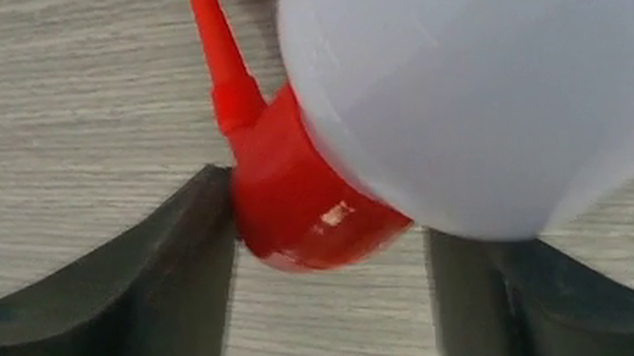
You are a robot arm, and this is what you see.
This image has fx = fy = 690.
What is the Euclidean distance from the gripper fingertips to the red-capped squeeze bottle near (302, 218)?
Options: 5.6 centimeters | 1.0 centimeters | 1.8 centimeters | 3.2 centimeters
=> 3.2 centimeters
